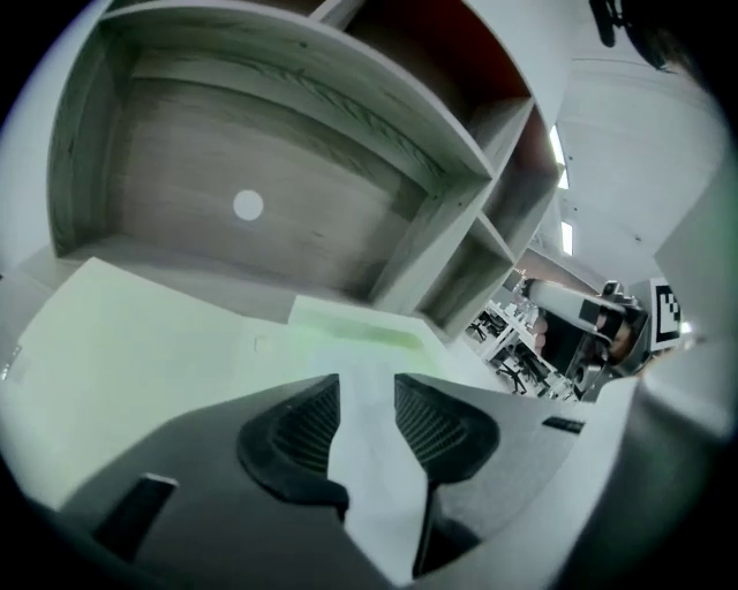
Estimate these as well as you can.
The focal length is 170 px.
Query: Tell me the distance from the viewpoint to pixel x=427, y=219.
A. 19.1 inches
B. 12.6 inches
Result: B
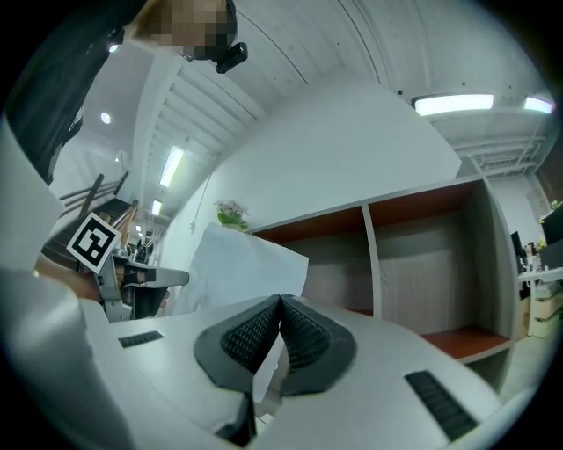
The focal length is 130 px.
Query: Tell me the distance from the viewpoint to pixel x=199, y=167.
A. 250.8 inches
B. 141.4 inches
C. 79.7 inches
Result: C
